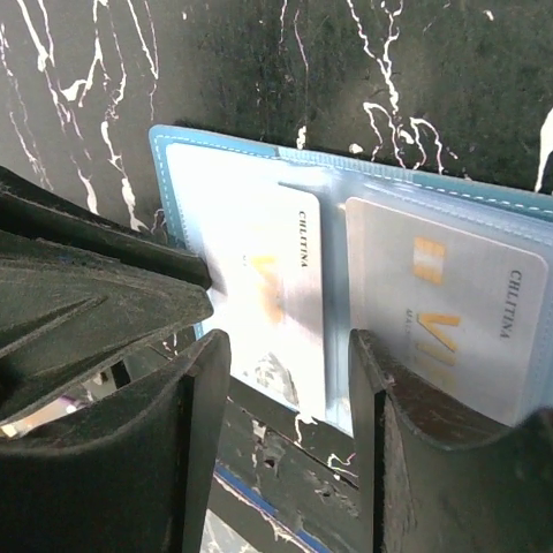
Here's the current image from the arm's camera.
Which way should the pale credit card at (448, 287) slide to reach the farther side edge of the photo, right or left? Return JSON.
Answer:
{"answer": "left"}
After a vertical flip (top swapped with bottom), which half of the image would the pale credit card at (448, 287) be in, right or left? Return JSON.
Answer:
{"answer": "right"}
